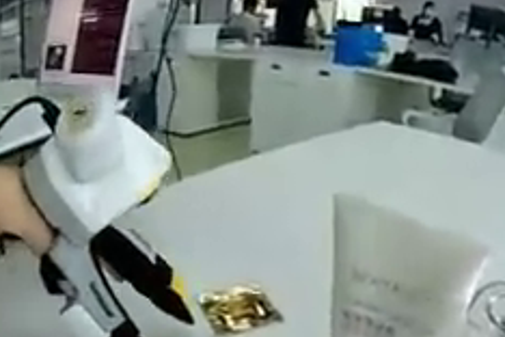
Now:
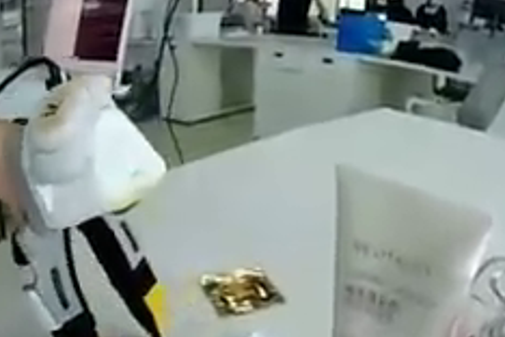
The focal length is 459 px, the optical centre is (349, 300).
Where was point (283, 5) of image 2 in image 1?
[281, 17]
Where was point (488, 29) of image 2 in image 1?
[484, 39]
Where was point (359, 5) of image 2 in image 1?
[356, 17]
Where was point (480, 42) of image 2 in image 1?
[476, 52]
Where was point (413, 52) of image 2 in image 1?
[409, 64]
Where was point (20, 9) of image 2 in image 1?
[18, 19]
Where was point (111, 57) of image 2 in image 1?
[109, 70]
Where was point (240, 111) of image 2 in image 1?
[237, 123]
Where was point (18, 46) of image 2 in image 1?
[16, 56]
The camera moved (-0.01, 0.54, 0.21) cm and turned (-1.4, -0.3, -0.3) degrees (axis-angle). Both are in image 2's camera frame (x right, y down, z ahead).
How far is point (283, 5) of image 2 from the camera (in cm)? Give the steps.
Match in image 1: (281, 17)
Lens distortion: too large to triangulate
Estimated depth ~ 395.5 cm
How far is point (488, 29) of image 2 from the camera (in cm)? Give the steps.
Match in image 1: (484, 39)
Lens distortion: too large to triangulate
Estimated depth ~ 414.3 cm
